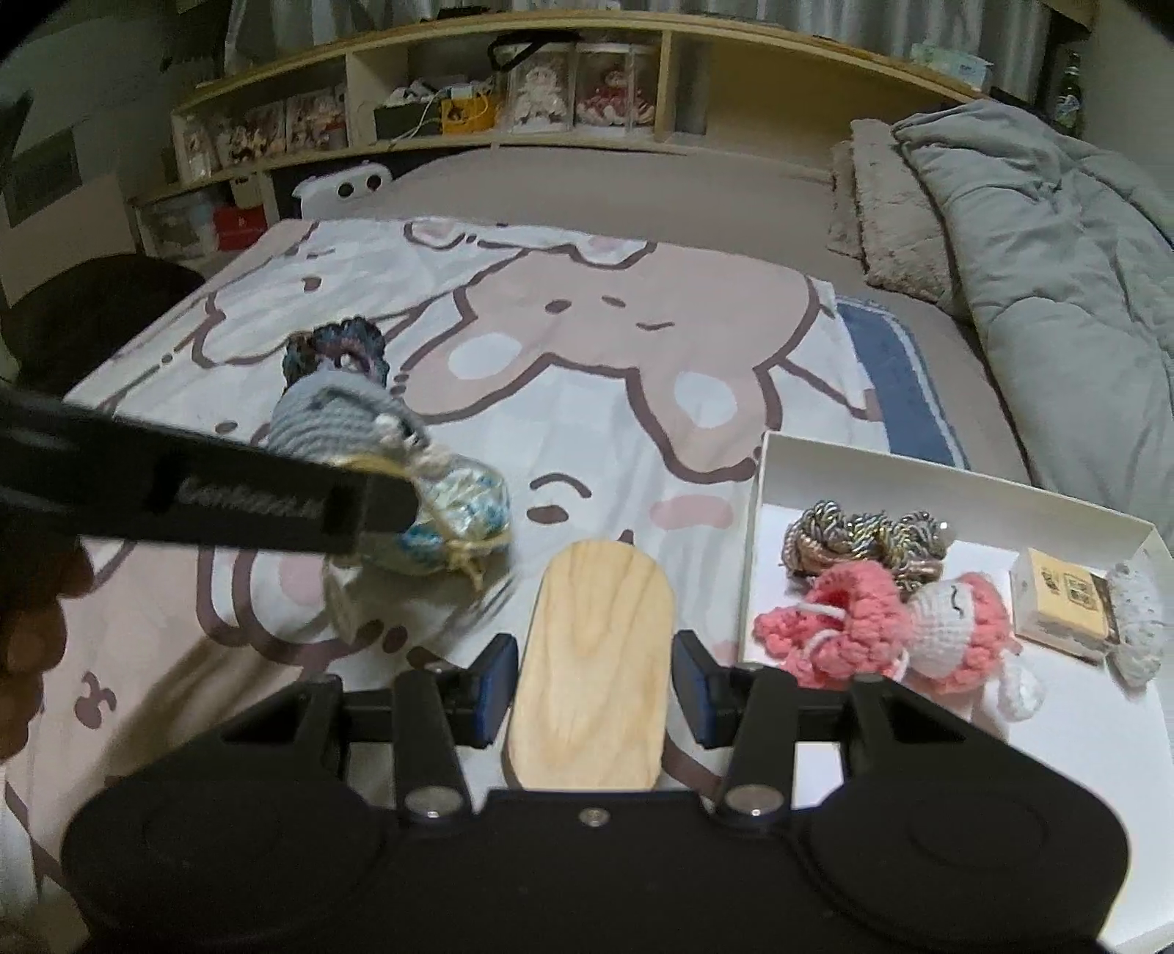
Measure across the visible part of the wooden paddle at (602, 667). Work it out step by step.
Actual size: about 3.6 cm
Endpoints: (523, 660), (668, 674)
Size in the image = sqrt((668 - 523)^2 + (674 - 660)^2) = 146 px
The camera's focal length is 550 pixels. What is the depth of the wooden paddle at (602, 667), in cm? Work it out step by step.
Depth = focal length * actual size / size in the image = 550 * 3.6 / 146 = 13.6 cm
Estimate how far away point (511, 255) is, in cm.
52.3
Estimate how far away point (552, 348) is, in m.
0.408
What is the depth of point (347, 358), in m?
0.311
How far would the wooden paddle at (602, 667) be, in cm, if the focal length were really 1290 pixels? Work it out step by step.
Depth = focal length * actual size / size in the image = 1290 * 3.6 / 146 = 31.8 cm
